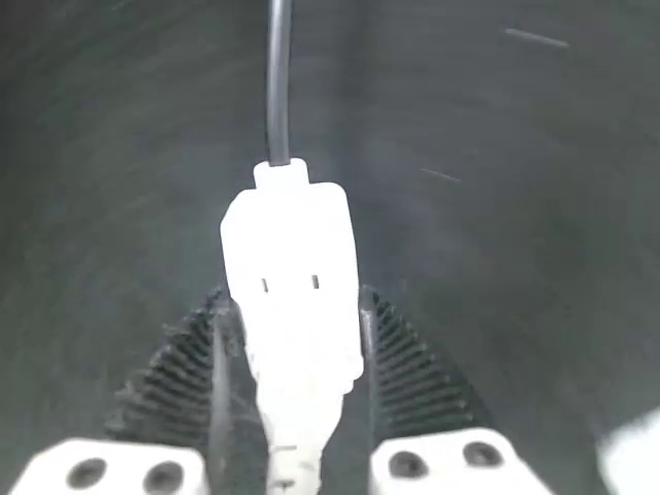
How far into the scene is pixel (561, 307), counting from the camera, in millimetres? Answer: Somewhere near 165 millimetres.
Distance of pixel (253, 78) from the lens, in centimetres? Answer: I'd estimate 12.9 centimetres.
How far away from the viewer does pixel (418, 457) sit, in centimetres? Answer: Maybe 7.5 centimetres.
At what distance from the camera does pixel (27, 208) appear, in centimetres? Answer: The depth is 13.6 centimetres.
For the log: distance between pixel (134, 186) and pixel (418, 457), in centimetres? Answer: Best guess: 10.6 centimetres.
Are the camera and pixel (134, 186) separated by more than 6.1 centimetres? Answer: yep
